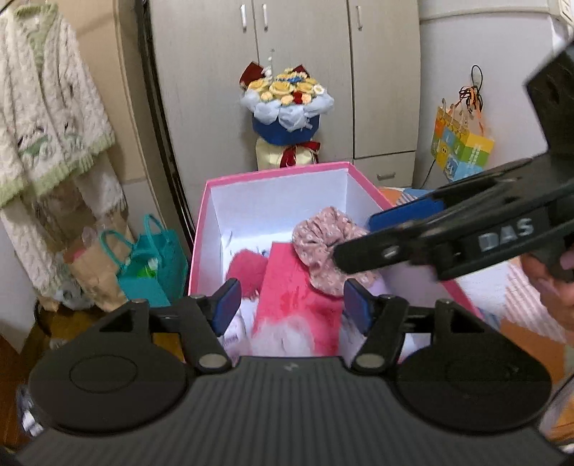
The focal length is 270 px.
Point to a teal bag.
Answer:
[151,265]

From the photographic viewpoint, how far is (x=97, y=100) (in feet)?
2.296

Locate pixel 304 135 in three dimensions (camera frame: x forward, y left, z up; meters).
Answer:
(0.740, -0.041, 0.245)

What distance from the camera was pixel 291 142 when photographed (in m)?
0.745

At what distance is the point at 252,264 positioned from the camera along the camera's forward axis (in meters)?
0.308

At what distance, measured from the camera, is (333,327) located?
0.800 ft

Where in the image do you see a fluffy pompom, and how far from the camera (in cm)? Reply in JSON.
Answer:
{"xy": [248, 265], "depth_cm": 30.7}

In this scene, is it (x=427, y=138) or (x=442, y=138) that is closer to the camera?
(x=442, y=138)

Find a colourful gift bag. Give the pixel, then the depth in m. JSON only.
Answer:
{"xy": [459, 143], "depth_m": 0.707}

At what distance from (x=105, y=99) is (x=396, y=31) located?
3.910 ft

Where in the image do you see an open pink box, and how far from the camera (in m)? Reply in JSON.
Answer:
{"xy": [273, 174], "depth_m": 0.359}

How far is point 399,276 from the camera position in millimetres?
264

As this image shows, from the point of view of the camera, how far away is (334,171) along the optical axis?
0.369 metres

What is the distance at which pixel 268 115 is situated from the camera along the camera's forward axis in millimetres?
645

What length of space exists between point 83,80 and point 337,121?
0.975 m

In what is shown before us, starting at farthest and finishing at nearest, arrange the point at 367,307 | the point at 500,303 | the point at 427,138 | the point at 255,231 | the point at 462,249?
1. the point at 427,138
2. the point at 255,231
3. the point at 500,303
4. the point at 367,307
5. the point at 462,249

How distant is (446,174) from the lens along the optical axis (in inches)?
31.56

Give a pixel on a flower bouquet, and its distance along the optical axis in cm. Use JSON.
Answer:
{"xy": [287, 104], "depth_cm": 64.9}

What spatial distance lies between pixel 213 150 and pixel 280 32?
1.613ft

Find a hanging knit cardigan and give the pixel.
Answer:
(47, 118)

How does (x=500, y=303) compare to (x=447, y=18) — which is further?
(x=447, y=18)

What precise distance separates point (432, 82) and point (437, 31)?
242mm

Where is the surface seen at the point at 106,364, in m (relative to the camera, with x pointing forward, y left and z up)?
(0.048, 0.046, -0.036)
